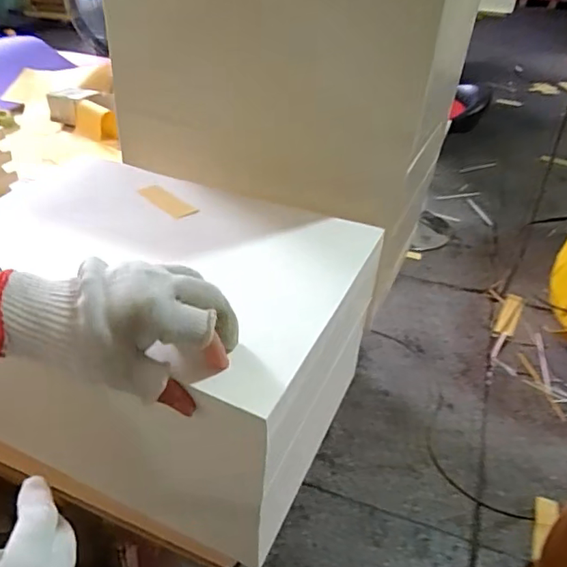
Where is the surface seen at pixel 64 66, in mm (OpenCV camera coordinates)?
(-602, -594, 1452)

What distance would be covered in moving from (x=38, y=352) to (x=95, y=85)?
1.21 m

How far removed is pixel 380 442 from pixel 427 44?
1.26m

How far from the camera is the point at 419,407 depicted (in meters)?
1.70

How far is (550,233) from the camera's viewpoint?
2.50m

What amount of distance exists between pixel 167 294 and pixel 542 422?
1670mm

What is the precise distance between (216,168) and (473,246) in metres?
2.03

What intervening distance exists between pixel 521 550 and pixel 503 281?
1.19 meters

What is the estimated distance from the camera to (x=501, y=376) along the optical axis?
185.0cm

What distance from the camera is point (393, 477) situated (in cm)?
148.3

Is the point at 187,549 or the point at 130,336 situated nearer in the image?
the point at 130,336

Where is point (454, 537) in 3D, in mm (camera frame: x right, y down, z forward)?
(441, 657, 1361)

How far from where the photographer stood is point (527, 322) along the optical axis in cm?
208.5

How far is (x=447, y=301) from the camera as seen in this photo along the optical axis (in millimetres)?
2177

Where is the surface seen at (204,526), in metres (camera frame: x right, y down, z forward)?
(-0.068, 0.210, 0.446)

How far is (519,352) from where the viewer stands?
1958 mm

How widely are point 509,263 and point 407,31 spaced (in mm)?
1951

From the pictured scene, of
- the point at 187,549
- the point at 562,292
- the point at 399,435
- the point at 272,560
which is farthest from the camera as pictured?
the point at 562,292

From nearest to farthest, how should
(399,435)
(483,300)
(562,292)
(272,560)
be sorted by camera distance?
1. (272,560)
2. (399,435)
3. (562,292)
4. (483,300)

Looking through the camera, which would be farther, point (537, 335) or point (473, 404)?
point (537, 335)

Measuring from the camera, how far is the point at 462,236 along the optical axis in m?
2.62

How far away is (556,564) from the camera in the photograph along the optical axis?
3.623 feet

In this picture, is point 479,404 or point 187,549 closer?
point 187,549
